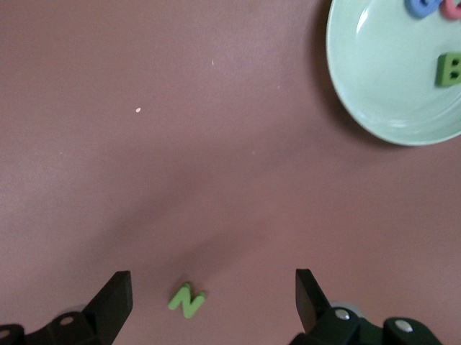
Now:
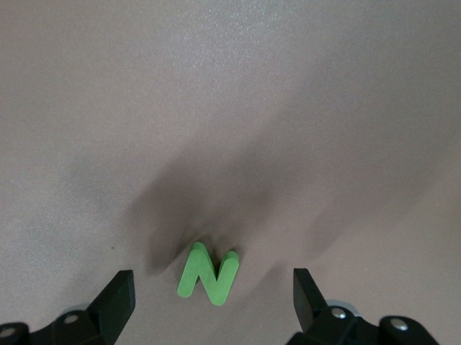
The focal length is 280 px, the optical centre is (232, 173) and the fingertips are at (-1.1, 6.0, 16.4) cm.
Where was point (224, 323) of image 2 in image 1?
[186, 328]
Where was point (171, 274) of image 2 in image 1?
[167, 295]
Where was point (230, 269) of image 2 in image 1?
[198, 301]
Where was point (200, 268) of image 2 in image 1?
[184, 296]
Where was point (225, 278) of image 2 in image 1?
[195, 305]
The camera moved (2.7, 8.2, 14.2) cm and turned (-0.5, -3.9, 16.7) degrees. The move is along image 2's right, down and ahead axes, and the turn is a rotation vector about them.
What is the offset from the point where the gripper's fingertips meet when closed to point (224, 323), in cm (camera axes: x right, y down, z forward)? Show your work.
Same point in image 1: (186, 328)
Lens distortion: small
Without the rotation = (186, 328) rotated by (0.5, 3.9, -16.7) degrees = (251, 328)
Shift in x = 251 - 224 = 27 px
Pixels from centre = 251 - 232 = 19 px
Depth = (focal length * move right - pixels from centre * move ahead) / shift = (280 * 2.7 - 19 * 14.2) / 27 = (756 - 269.8) / 27 = 486.2 / 27 = 18.0 cm
Right of the camera ≈ -0.5 cm
Down from the camera ≈ 9.8 cm
Offset = (right, down, depth) - fingertips = (-0.5, 9.8, 18.0) - (-1.1, 6.0, 16.4) = (0.6, 3.8, 1.6) cm
Would closing now pinch that exact spot? no
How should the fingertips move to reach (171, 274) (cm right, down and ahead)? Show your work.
Same point in image 1: (167, 295)
Lens distortion: small
Without the rotation = (167, 295) rotated by (0.5, 3.9, -16.7) degrees = (223, 302)
Shift in x = 223 - 171 = 52 px
Pixels from centre = 223 - 232 = -9 px
Depth = (focal length * move right - pixels from centre * move ahead) / shift = (280 * 2.7 - (-9) * 14.2) / 52 = (756 - (-127.8)) / 52 = 883.8 / 52 = 17.0 cm
Right of the camera = (x - centre x) * depth / focal length = (171 - 232) * 17.0 / 280 = -3.7 cm
Down from the camera = (y - centre y) * depth / focal length = (274 - 173) * 17.0 / 280 = 6.1 cm
Offset = (right, down, depth) - fingertips = (-3.7, 6.1, 17.0) - (-1.1, 6.0, 16.4) = (-2.6, 0.1, 0.6) cm
Would closing now pinch that exact spot? maybe
